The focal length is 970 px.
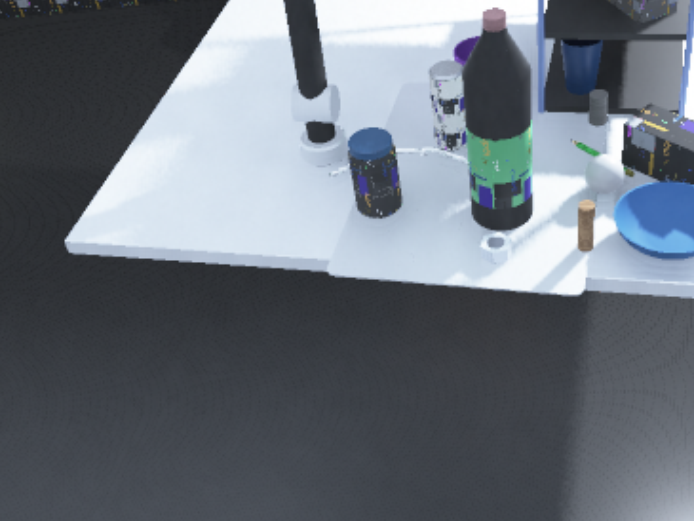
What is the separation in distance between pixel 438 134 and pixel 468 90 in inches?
10.66

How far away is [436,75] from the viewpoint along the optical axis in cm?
142.9

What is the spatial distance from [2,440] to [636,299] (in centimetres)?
158.9

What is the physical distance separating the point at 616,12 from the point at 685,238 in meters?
0.401

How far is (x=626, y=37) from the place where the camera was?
143.1 centimetres

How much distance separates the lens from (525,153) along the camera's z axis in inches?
50.47

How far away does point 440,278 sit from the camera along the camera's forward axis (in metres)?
1.301

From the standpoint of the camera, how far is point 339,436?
222.5 cm

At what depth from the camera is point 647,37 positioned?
4.666 ft

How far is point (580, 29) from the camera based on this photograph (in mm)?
1454

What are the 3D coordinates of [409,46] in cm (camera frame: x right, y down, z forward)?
(11.6, -38.9, 177.0)

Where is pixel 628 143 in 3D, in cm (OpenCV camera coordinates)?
(41.2, -17.1, 139.7)

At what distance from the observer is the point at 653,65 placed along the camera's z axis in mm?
1591

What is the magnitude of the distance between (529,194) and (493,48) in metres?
0.236
